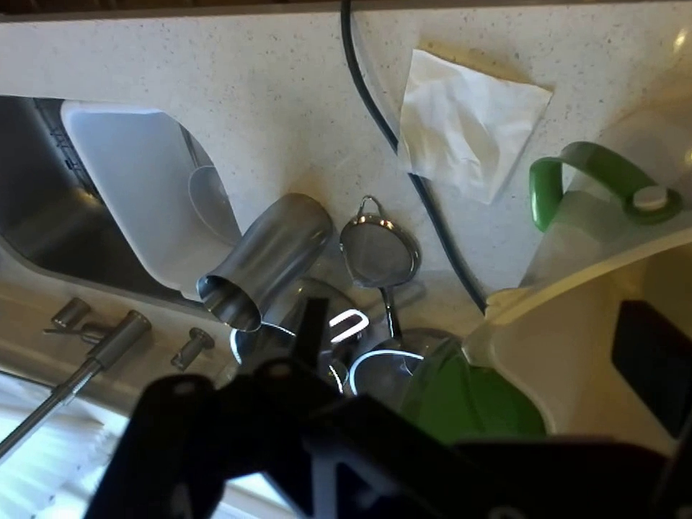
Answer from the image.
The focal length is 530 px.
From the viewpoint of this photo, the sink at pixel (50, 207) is 121.6 cm away.
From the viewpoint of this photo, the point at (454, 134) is 48.7 cm away.
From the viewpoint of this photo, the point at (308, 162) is 60.0 cm away.
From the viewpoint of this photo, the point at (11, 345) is 116.9 cm away.
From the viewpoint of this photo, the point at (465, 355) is 32.2 cm away.
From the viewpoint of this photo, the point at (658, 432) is 41.9 cm away.
